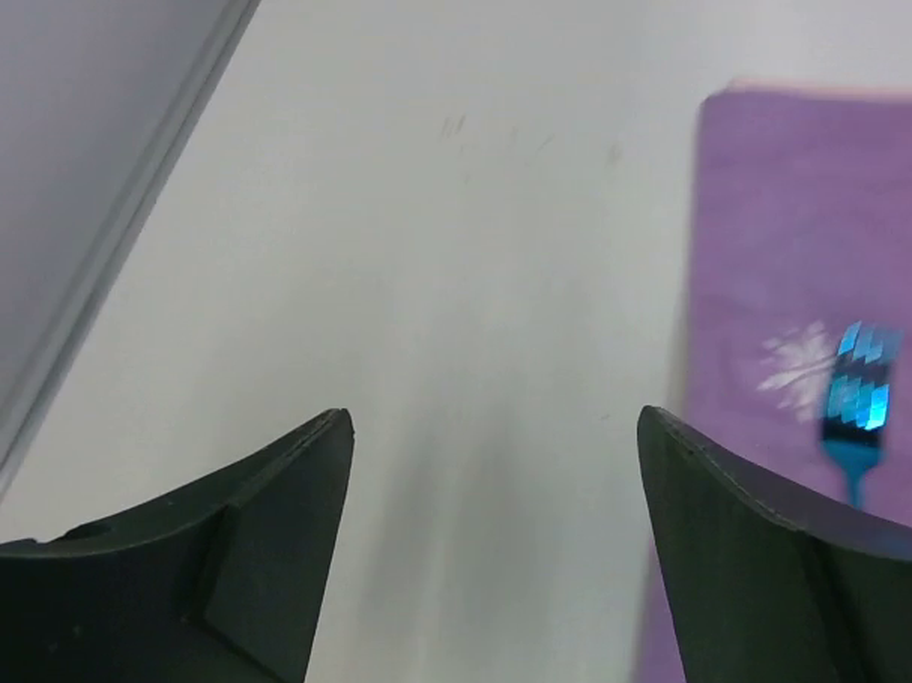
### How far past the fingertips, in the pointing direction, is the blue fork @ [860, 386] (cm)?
6.3

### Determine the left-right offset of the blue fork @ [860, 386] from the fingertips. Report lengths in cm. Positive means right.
15.2

